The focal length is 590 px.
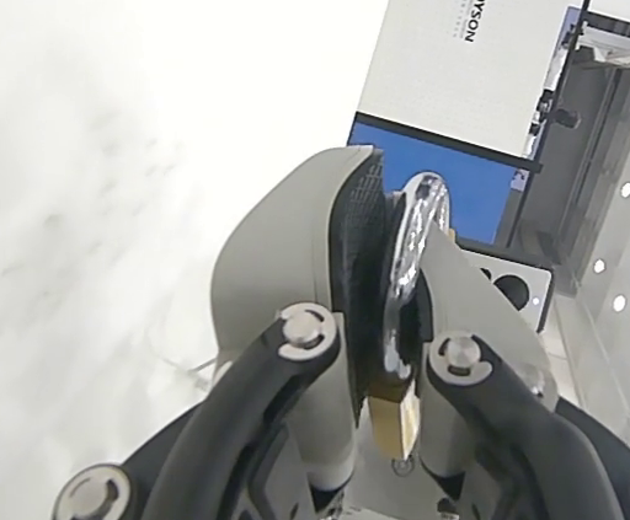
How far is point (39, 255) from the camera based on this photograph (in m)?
0.219

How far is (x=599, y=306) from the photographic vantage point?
11.408 meters

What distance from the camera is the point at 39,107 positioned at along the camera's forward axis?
0.624 feet

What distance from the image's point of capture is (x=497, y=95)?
3026mm

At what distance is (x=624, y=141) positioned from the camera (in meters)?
10.992

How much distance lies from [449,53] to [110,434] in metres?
3.045

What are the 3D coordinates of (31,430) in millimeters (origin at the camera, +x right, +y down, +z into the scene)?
(-116, 70, 261)

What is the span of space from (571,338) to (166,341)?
478.69 inches

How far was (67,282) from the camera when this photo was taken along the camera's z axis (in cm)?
24.3

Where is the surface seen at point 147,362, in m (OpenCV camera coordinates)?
(-0.095, 0.058, 0.355)

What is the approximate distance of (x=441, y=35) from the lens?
3002mm

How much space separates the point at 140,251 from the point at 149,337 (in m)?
0.075

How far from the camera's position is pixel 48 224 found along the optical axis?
0.217m

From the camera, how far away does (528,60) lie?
2907mm

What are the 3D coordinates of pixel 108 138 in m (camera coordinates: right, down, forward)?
(-0.078, -0.046, 0.230)
